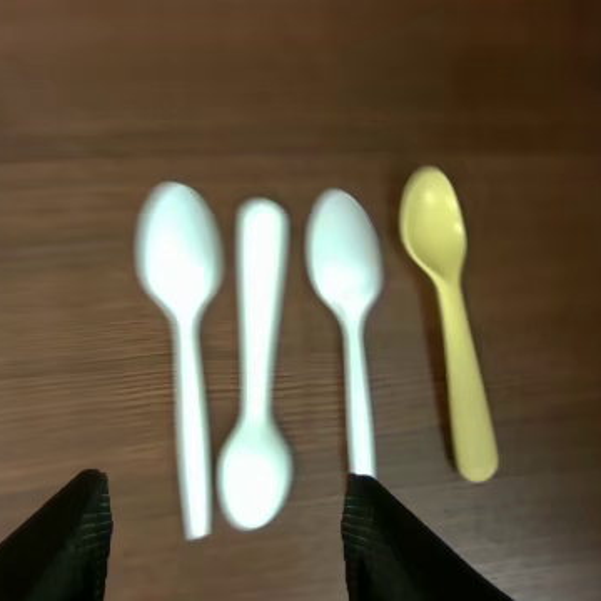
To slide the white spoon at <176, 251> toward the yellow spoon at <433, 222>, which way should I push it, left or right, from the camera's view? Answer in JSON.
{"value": "right"}
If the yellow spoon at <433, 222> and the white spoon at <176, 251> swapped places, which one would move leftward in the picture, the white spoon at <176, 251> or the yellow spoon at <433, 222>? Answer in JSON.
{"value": "the yellow spoon"}
